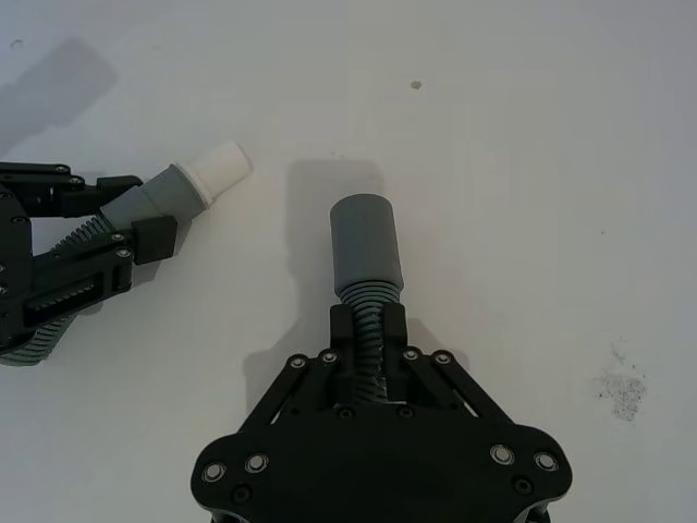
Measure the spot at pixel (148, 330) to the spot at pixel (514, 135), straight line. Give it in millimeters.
192 millimeters
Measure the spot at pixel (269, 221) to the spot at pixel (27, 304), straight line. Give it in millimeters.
98 millimeters
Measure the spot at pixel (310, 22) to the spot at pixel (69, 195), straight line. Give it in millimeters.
156 millimeters
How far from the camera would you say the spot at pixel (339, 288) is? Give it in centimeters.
17.2 centimeters
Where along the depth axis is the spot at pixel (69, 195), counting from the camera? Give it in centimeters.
16.8 centimeters
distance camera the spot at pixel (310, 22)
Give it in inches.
9.4 inches
